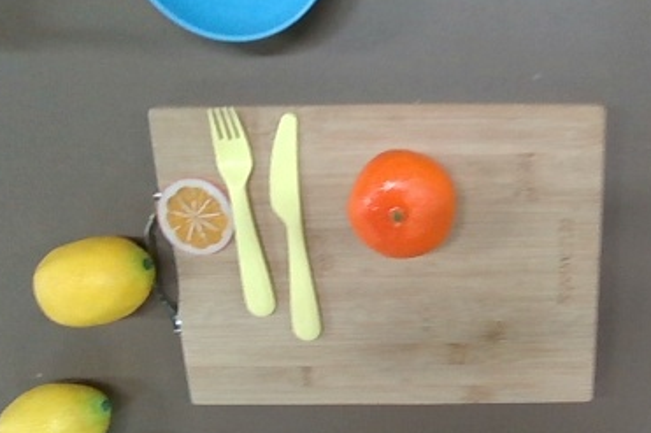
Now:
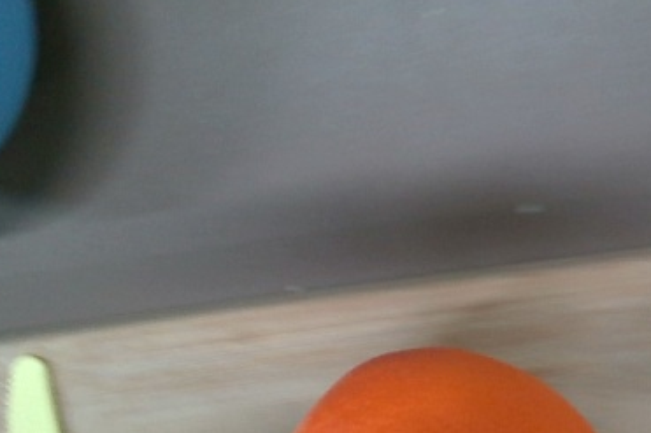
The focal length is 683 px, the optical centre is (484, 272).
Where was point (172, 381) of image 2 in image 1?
[355, 136]
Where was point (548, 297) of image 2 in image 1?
[539, 117]
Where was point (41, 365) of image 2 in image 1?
[295, 119]
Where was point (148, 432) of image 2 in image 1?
[338, 160]
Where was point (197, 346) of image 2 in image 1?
[370, 120]
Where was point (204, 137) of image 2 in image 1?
[387, 19]
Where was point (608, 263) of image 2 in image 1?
[569, 105]
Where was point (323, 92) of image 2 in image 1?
[447, 5]
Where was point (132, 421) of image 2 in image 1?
[332, 154]
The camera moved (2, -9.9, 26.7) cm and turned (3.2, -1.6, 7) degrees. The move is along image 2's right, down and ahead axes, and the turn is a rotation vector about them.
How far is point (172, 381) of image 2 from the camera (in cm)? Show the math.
Same point in image 1: (355, 136)
Lens distortion: small
With the camera's turn undone = (355, 136) rotated by (-3.2, 1.6, -7) degrees = (363, 191)
Parallax in x = 363 - 172 = 191 px
Pixels from centre = 363 - 484 = -121 px
Depth = (focal length * move right - pixels from centre * move ahead) / parallax = (683 * 2 - (-121) * 26.7) / 191 = (1366 - (-3230.7)) / 191 = 4596.7 / 191 = 24.1 cm
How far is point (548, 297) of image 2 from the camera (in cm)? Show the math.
Same point in image 1: (539, 117)
Lens distortion: small
With the camera's turn undone = (539, 117) rotated by (-3.2, 1.6, -7) degrees = (541, 150)
Parallax in y = 150 - 297 = -147 px
Pixels from centre = 150 - 272 = -122 px
Depth = (focal length * move down - pixels from centre * move ahead) / parallax = (683 * (-9.9) - (-122) * 26.7) / (-147) = (-6761.7 - (-3257.4)) / (-147) = -3504.3 / (-147) = 23.8 cm
